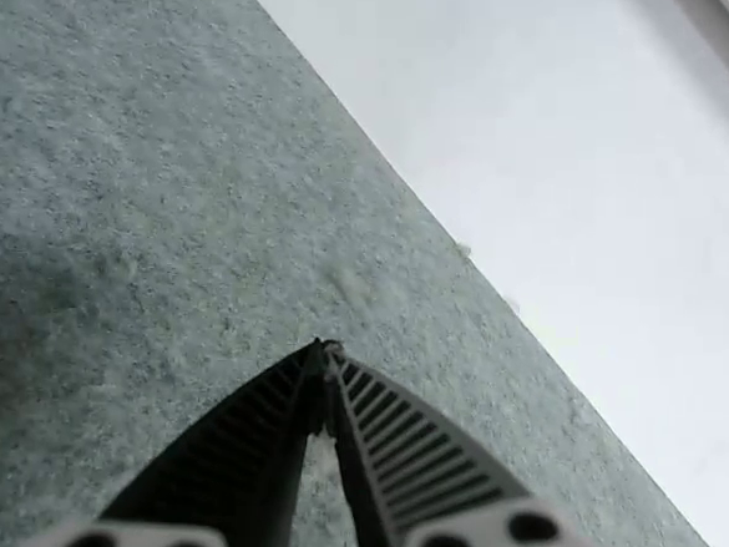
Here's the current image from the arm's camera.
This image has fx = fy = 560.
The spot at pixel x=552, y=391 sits 43.8 cm from the camera.
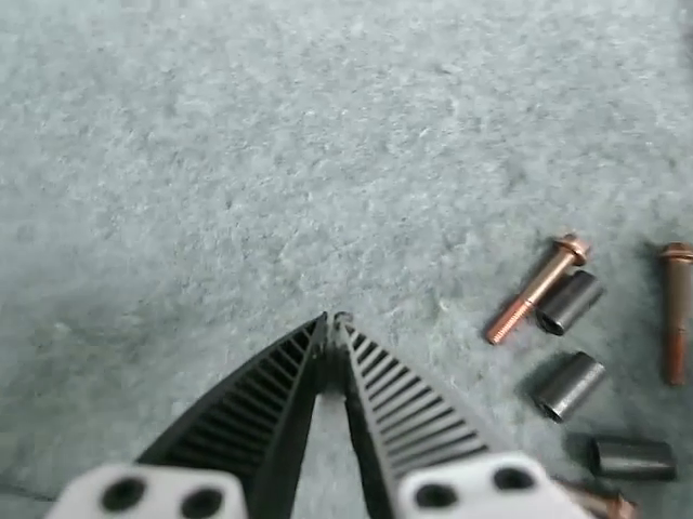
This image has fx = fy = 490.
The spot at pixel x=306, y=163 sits 30.2 cm from the camera.
